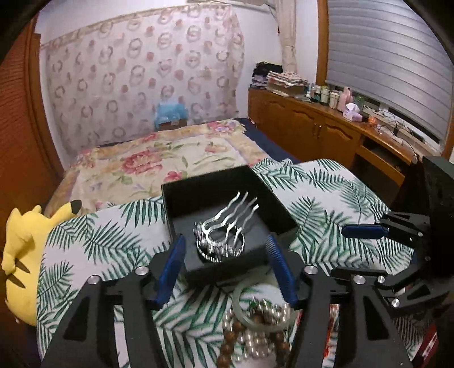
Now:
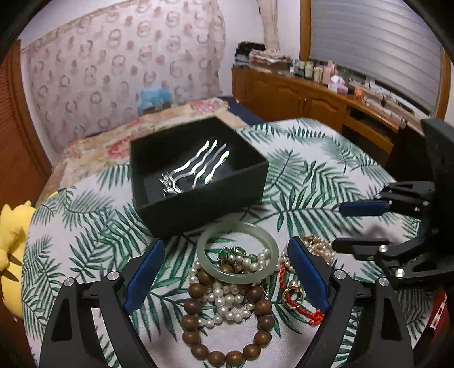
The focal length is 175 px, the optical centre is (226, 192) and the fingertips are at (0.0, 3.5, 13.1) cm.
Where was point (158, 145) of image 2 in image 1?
[189, 190]
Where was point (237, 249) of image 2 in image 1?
[265, 301]
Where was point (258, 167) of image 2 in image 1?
[291, 234]
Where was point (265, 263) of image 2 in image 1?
[288, 313]
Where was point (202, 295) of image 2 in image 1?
[235, 339]
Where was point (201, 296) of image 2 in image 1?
[234, 340]
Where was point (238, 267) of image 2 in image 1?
[266, 318]
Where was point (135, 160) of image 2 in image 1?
[166, 204]
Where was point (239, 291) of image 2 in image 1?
[265, 335]
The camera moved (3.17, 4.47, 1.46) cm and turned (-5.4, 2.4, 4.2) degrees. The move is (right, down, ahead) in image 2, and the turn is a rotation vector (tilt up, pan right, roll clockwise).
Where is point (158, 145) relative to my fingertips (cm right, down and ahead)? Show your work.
Same point in image 1: (189, 190)
Lens distortion: too large to triangulate
Depth ≈ 21.9 cm
Right of the camera ≈ -9.3 cm
Down from the camera ≈ -6.4 cm
Offset = (right, down, depth) − fingertips = (-9.3, -6.4, 21.9) − (0.0, 3.5, 13.1) = (-9.3, -9.9, 8.8) cm
If I closed now, would that point be between the fingertips? no
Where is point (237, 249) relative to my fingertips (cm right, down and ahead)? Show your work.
Same point in image 1: (265, 301)
Lens distortion: too large to triangulate
Depth ≈ 14.7 cm
Right of the camera ≈ 0.9 cm
Down from the camera ≈ 5.0 cm
Offset = (right, down, depth) − fingertips = (0.9, 5.0, 14.7) − (0.0, 3.5, 13.1) = (0.9, 1.5, 1.6) cm
If I closed now, would that point be between the fingertips? no
